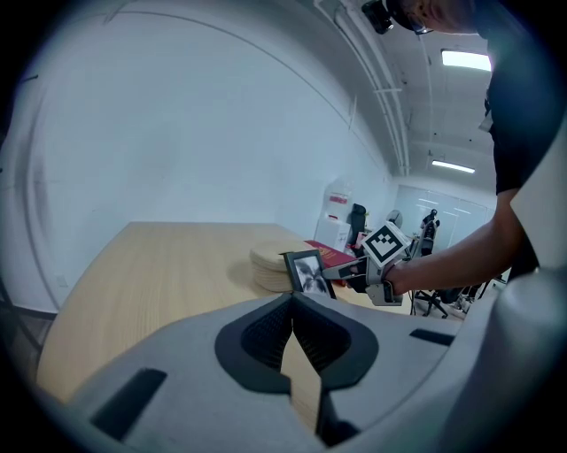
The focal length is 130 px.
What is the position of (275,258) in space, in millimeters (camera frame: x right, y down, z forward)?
(-29, 74, 306)

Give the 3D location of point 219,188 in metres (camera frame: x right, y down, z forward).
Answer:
(-0.432, -0.242, 0.776)

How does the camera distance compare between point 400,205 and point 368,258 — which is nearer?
point 368,258

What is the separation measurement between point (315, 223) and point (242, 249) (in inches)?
45.64

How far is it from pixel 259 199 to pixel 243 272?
27.63 inches

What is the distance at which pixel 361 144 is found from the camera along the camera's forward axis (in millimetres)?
1839

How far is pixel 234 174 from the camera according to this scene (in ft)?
2.66

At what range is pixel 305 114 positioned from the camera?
1011 mm

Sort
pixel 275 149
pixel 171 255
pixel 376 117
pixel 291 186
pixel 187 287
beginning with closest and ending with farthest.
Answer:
1. pixel 187 287
2. pixel 171 255
3. pixel 275 149
4. pixel 291 186
5. pixel 376 117

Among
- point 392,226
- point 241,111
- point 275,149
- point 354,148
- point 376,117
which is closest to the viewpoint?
point 392,226

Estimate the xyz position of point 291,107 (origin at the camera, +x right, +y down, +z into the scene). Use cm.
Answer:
(3.6, -101.0, 90.6)

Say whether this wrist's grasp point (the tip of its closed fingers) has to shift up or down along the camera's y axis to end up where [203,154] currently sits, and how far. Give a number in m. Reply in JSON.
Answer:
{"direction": "up", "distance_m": 0.479}

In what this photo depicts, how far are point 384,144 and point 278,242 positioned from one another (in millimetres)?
4032

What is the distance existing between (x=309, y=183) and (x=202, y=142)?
3.230 ft

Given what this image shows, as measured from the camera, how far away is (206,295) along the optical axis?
0.840ft

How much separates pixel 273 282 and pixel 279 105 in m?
1.21

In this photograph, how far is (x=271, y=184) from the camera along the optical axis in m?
1.02

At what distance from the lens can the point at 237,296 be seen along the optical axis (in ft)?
0.92

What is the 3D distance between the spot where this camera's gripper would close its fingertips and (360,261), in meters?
0.20

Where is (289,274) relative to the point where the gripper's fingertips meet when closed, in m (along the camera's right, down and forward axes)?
(-0.004, 0.053, 0.177)

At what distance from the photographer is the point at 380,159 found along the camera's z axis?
2667mm

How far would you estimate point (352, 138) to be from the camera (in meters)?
1.62

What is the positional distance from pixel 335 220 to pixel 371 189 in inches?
74.75

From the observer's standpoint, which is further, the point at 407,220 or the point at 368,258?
the point at 407,220

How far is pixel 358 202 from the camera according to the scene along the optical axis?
2.24 metres

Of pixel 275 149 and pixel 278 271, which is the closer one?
pixel 278 271

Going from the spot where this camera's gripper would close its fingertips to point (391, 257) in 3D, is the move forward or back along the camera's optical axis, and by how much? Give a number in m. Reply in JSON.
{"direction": "forward", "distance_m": 0.094}
